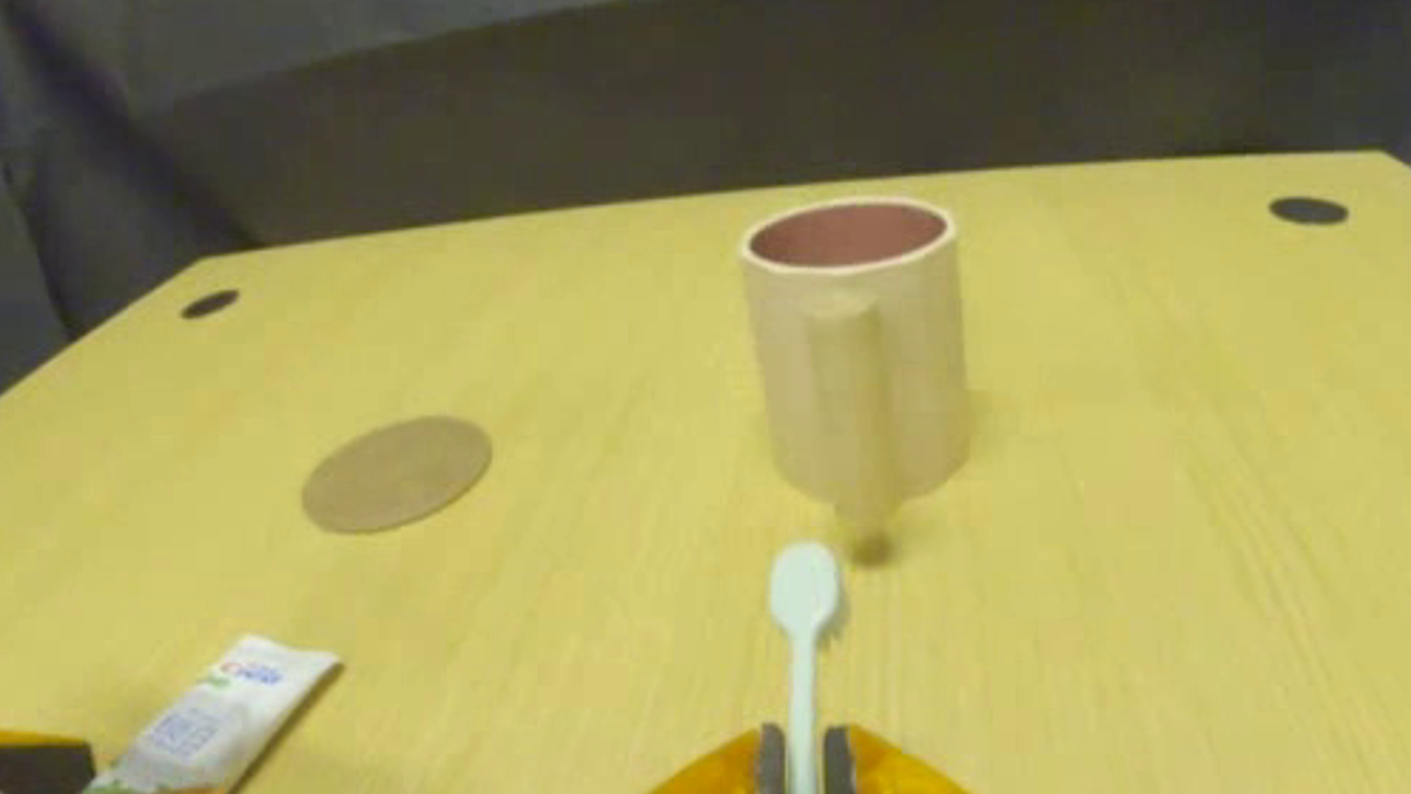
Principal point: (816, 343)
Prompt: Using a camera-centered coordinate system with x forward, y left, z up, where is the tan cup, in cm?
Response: 27.6, -1.0, 0.0

